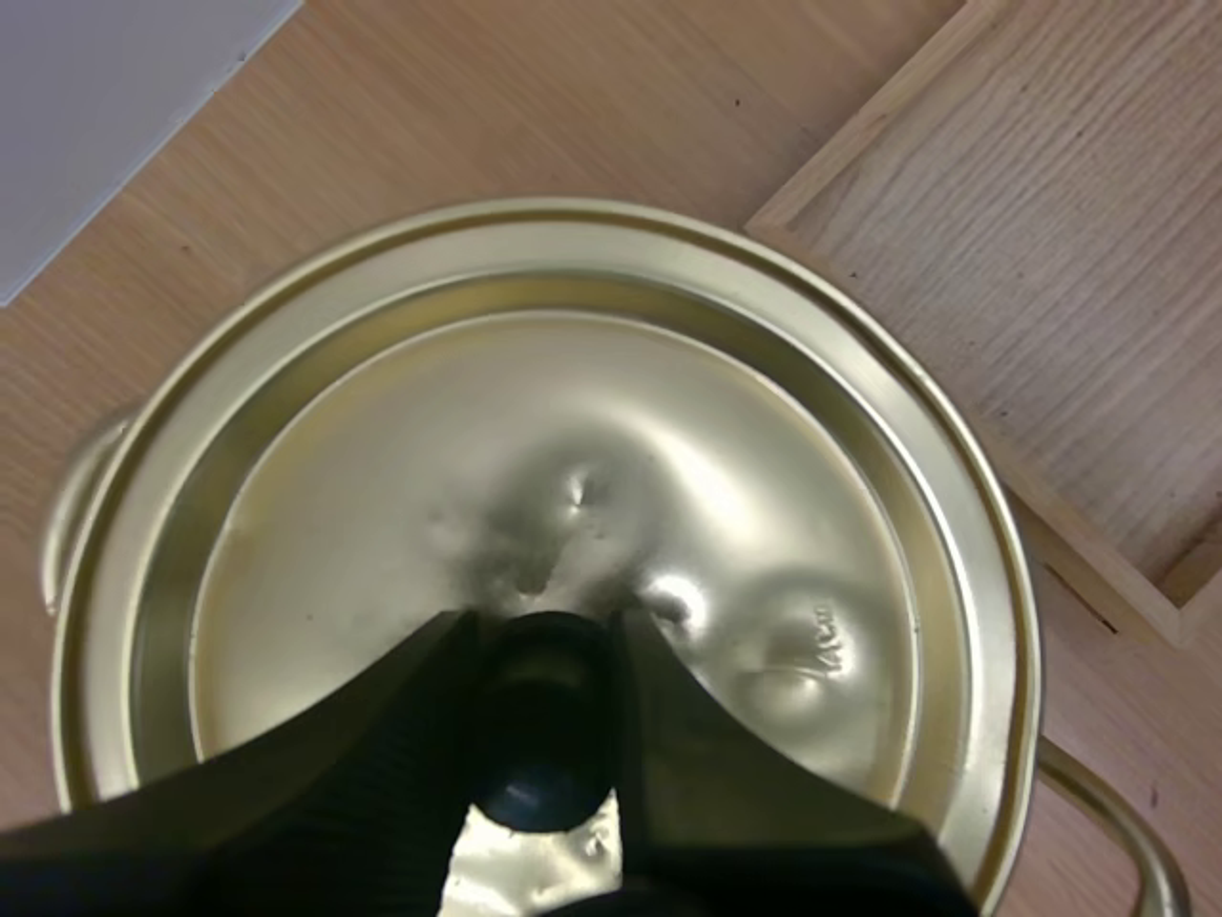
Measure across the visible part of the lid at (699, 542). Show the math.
True size ~ 16.3 cm
Edges: (107, 477), (1026, 579)
Size in the image = sqrt((1026 - 107)**2 + (579 - 477)**2) = 925 px
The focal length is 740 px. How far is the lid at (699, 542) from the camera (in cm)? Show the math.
Distance = focal length * true size / size in the image = 740 * 16.3 / 925 = 13.0 cm
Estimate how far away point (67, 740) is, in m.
0.130
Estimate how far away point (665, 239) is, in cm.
13.2
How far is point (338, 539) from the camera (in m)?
0.140
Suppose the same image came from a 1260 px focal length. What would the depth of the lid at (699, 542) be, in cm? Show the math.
Distance = focal length * true size / size in the image = 1260 * 16.3 / 925 = 22.2 cm
